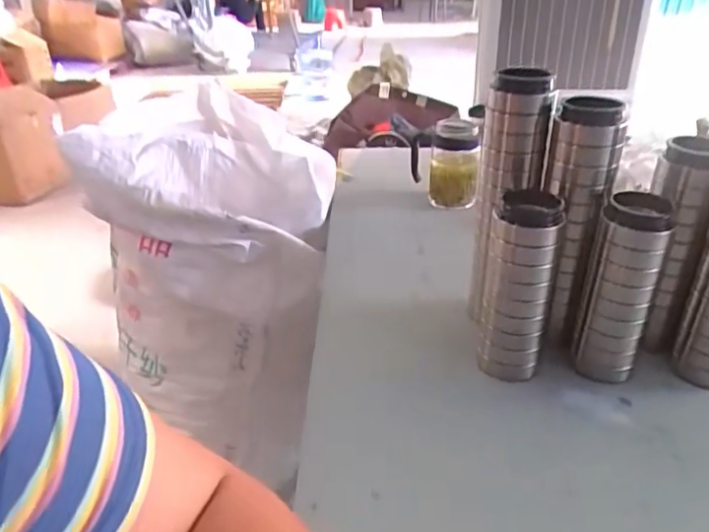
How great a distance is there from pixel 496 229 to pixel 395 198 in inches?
20.27

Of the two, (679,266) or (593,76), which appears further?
(593,76)

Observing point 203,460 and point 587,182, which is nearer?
point 203,460

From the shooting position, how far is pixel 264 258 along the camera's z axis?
0.939m

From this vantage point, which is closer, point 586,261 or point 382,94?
point 586,261

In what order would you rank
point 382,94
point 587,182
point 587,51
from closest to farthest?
point 587,182
point 382,94
point 587,51

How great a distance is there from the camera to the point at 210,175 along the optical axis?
0.935 metres

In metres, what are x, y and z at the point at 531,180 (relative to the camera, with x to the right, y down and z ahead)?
(0.180, -0.087, 0.589)

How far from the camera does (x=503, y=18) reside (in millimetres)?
1697

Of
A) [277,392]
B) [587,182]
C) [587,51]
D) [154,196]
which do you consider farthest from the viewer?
[587,51]

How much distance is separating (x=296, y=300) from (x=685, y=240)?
577 millimetres

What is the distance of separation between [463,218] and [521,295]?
414 mm

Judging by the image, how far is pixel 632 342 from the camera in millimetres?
571

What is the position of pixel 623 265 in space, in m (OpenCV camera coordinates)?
(0.252, -0.001, 0.539)

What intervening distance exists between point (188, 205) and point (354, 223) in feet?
1.027

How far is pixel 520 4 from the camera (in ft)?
5.383

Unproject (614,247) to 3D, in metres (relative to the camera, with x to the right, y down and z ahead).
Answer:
(0.243, -0.017, 0.539)

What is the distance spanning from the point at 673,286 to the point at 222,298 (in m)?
0.642

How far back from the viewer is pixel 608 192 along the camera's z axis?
55.8 cm

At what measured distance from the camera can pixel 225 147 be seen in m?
0.941

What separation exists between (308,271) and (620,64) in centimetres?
151.1

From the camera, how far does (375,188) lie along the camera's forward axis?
3.627 ft

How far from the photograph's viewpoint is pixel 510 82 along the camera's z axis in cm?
55.2
